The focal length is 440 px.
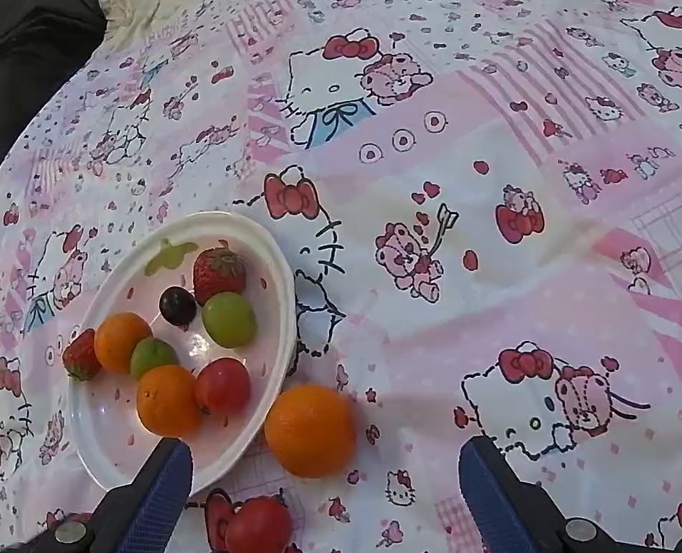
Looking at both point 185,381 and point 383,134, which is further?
point 383,134

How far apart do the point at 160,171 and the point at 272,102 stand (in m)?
0.123

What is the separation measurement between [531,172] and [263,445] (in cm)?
20.2

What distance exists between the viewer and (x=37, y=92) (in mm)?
789

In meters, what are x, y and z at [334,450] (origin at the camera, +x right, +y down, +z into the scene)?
(-0.003, 0.075, 0.180)

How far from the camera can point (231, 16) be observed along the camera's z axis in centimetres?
49.0

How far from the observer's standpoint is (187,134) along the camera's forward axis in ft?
1.277

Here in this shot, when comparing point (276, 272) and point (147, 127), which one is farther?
point (147, 127)

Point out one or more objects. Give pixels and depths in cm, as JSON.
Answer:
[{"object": "bed", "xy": [556, 255], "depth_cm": 19.1}]

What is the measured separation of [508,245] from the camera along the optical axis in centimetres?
20.6

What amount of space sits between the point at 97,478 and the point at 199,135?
11.85 inches

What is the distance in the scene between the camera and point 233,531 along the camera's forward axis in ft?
0.585

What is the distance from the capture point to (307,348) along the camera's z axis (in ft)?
0.761

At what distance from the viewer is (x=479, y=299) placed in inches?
8.02

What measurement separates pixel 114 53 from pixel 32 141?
0.304 m

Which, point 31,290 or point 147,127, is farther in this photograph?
point 147,127

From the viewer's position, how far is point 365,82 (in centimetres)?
30.1

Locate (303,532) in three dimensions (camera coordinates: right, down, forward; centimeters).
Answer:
(-1.8, 12.2, 18.4)
